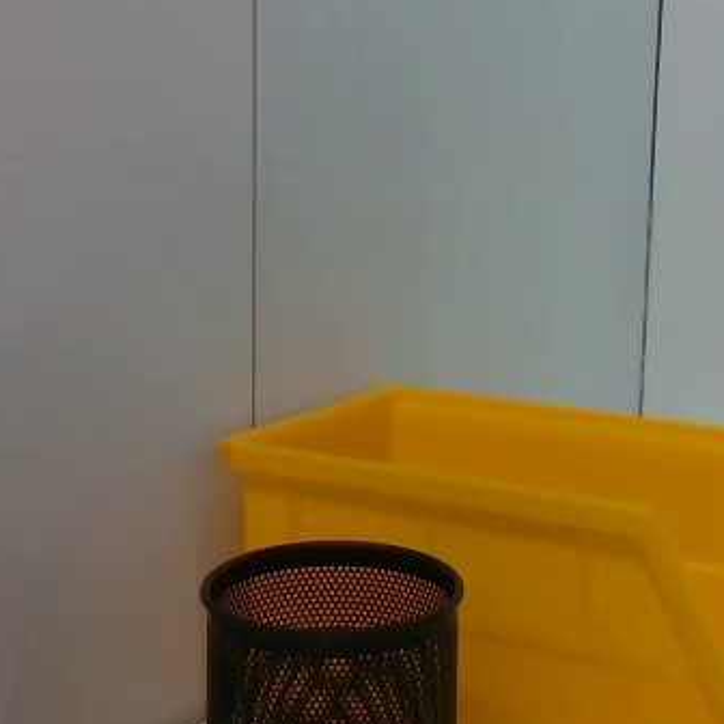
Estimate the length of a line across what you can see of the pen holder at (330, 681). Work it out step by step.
Physical size ≈ 7.6 cm
Opposite edges: (207, 680), (455, 680)
Size in the image = 455 - 207 = 248 px
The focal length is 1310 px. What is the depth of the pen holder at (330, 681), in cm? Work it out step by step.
Distance = focal length · physical size / size in the image = 1310 · 7.6 / 248 = 40.1 cm
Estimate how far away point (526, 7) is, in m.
0.732
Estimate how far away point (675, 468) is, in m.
0.579
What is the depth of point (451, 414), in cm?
62.9
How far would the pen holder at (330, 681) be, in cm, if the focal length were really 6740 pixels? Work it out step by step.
Distance = focal length · physical size / size in the image = 6740 · 7.6 / 248 = 206.5 cm
